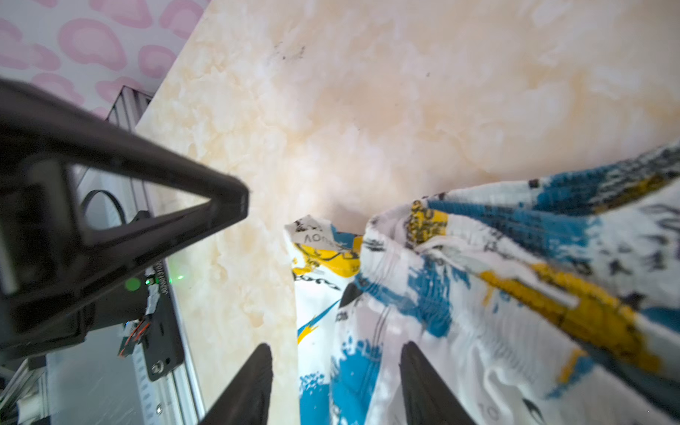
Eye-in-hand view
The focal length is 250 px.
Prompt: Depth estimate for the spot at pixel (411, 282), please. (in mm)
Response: Roughly 128 millimeters.

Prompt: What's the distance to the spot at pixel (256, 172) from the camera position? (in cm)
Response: Roughly 24.6 centimeters.

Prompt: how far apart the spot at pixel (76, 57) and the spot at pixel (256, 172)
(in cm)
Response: Roughly 36.0 centimeters.

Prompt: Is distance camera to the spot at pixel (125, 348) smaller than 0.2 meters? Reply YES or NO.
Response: NO.

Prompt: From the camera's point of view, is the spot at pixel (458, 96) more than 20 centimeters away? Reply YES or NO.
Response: NO.

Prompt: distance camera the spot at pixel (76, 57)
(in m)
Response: Roughly 0.350 meters.

